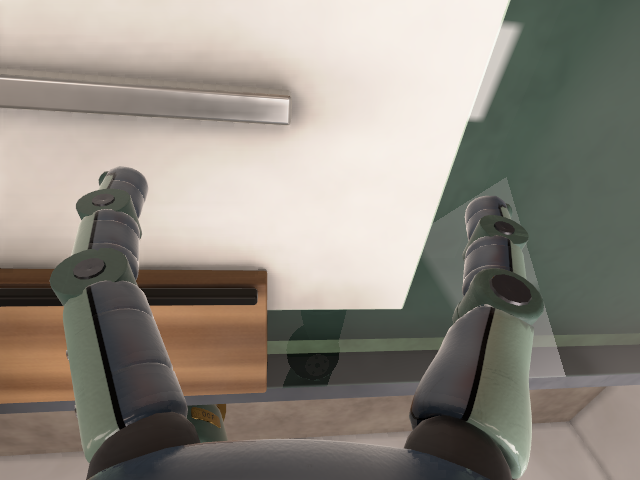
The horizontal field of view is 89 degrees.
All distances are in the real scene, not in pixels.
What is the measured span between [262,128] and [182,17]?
5.1 cm

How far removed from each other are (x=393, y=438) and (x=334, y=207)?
8.093 feet

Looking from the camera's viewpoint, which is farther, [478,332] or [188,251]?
[188,251]

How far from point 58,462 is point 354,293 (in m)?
2.609

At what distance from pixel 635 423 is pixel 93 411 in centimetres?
293.6

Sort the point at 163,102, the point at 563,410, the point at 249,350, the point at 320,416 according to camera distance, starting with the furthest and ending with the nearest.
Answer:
the point at 563,410, the point at 320,416, the point at 249,350, the point at 163,102

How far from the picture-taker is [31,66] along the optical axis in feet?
0.434

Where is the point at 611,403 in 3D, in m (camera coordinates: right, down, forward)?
(1.886, 1.058, 2.107)

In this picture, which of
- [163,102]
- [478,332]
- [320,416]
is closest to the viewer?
[478,332]

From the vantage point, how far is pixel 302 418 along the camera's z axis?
198.9cm

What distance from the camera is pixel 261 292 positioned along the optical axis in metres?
0.198

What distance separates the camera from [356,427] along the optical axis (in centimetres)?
212.9

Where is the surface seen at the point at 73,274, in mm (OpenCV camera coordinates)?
(-42, 6, 55)

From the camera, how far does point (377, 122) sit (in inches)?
6.28

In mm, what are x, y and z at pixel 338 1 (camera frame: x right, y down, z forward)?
(7, -95, 130)

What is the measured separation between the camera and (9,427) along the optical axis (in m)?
1.735

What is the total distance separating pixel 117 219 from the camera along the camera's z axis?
0.069 m

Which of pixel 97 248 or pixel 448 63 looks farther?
pixel 448 63

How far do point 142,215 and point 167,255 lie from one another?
1.13 inches

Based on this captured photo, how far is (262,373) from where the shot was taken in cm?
24.7

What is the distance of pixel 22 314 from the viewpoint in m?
0.189

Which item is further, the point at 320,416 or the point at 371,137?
the point at 320,416

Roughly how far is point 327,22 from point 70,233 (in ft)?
0.557
